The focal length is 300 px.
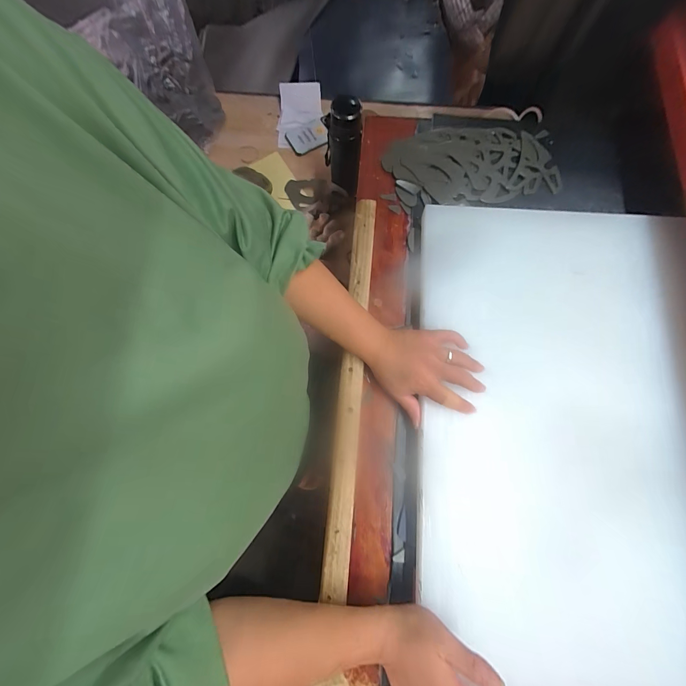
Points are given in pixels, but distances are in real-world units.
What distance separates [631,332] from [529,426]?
21.4cm

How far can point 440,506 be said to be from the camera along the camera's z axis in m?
0.498

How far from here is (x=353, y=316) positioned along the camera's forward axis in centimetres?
39.4

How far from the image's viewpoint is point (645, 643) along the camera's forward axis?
1.124 ft

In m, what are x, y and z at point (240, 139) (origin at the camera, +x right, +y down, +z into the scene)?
(-0.291, -0.577, 0.862)

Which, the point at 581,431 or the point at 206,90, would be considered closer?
the point at 581,431

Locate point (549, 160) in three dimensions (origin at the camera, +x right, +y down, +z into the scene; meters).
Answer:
(0.359, -0.317, 0.528)

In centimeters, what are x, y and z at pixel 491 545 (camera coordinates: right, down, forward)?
(21.9, 29.8, 44.9)

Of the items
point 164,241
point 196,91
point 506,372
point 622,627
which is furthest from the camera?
point 196,91

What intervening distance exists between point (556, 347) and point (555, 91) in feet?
2.947

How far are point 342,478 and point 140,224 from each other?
0.341m

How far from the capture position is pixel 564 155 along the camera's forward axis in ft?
1.728

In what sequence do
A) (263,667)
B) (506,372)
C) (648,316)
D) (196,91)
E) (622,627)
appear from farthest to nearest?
(196,91)
(506,372)
(648,316)
(622,627)
(263,667)

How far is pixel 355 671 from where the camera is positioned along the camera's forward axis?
36.1cm

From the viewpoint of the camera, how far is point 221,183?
0.851ft

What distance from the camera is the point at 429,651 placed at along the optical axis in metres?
0.292

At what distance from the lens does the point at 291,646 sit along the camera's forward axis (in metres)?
0.289

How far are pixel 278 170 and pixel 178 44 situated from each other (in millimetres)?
325

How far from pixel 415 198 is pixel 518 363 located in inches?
14.02

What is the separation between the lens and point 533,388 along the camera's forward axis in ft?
1.824

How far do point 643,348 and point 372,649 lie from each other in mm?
547

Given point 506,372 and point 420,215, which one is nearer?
point 420,215

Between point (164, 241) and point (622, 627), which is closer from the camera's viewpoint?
point (164, 241)
